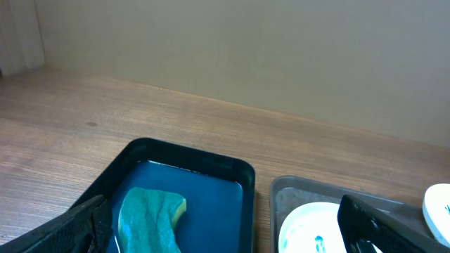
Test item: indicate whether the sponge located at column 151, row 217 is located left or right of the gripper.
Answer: left
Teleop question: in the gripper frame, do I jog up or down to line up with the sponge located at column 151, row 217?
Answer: down
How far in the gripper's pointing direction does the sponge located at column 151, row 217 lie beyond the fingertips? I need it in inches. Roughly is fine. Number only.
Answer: 4
